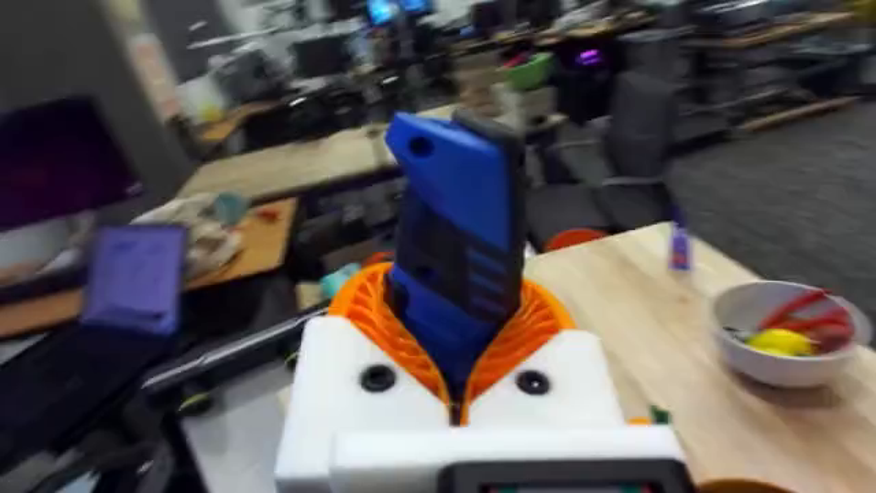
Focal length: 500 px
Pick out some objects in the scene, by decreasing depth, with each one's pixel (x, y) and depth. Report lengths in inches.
1. computer monitor: [326, 55]; 135.8 in
2. green bin: [533, 74]; 79.1 in
3. black office chair: [635, 144]; 65.5 in
4. computer monitor: [59, 158]; 61.4 in
5. laptop: [63, 384]; 31.6 in
6. white bowl: [742, 307]; 25.3 in
7. yellow toy fruit: [778, 341]; 22.2 in

